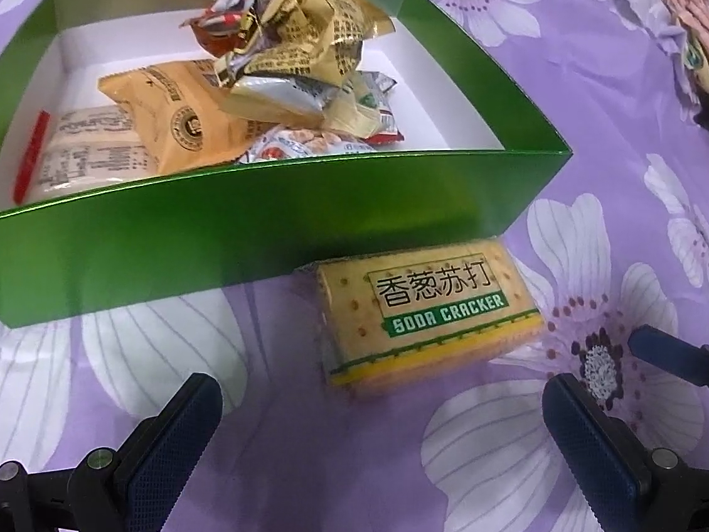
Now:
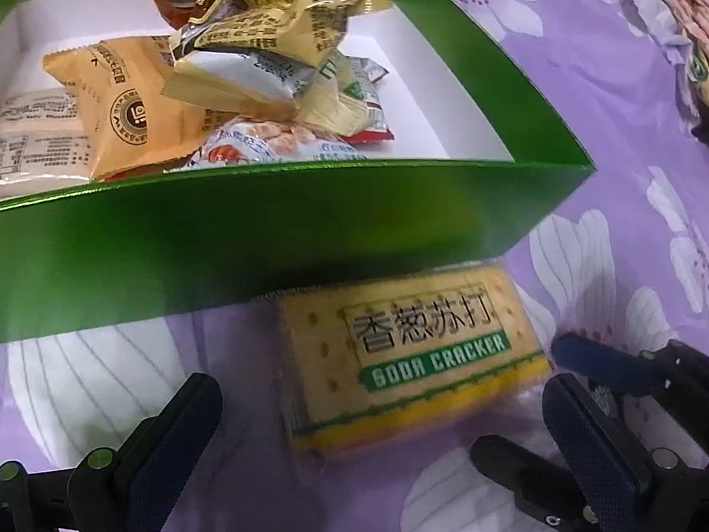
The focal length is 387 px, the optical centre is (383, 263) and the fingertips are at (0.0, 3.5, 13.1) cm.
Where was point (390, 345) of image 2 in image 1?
[406, 301]
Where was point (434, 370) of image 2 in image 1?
[443, 321]
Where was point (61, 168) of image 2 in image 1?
[124, 172]
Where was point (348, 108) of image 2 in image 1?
[364, 116]
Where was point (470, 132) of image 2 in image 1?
[467, 127]
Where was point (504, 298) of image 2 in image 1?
[501, 266]
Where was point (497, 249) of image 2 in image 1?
[496, 227]
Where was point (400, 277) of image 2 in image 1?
[414, 249]
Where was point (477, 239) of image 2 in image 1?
[477, 217]
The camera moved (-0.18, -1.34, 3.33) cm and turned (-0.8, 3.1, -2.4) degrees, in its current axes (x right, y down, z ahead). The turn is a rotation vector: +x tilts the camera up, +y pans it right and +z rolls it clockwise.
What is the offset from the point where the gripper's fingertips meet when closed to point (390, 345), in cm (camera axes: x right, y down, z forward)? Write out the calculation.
Match in image 1: (406, 301)
Lens distortion: small
Corrected for the turn = (406, 301) rotated by (0.8, -3.1, 2.4) degrees = (384, 296)
Shift in y = 296 - 345 = -49 px
Pixels from centre = 296 - 263 = 33 px
Depth = (focal length * move down - pixels from centre * move ahead) / shift = (387 * (-1.34) - 33 * 3.33) / (-49) = (-518.58 - 109.89) / (-49) = -628.47 / (-49) = 12.8 cm
Right of the camera = (x - centre x) * depth / focal length = (390 - 383) * 12.8 / 387 = 0.2 cm
Down from the camera = (y - centre y) * depth / focal length = (345 - 263) * 12.8 / 387 = 2.7 cm
Offset = (right, down, depth) - fingertips = (0.2, 2.7, 12.8) - (0.0, 3.5, 13.1) = (0.2, -0.8, -0.3) cm
Between the fingers? yes
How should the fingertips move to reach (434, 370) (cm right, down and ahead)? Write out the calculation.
Match in image 1: (443, 321)
Lens distortion: small
Corrected for the turn = (443, 321) rotated by (0.8, -3.1, 2.4) degrees = (419, 317)
Shift in y = 317 - 370 = -53 px
Pixels from centre = 317 - 263 = 54 px
Depth = (focal length * move down - pixels from centre * move ahead) / shift = (387 * (-1.34) - 54 * 3.33) / (-53) = (-518.58 - 179.82) / (-53) = -698.4 / (-53) = 13.2 cm
Right of the camera ~ 1.8 cm
Down from the camera ~ 3.8 cm
Offset = (right, down, depth) - fingertips = (1.8, 3.8, 13.2) - (0.0, 3.5, 13.1) = (1.8, 0.3, 0.1) cm
Between the fingers? yes
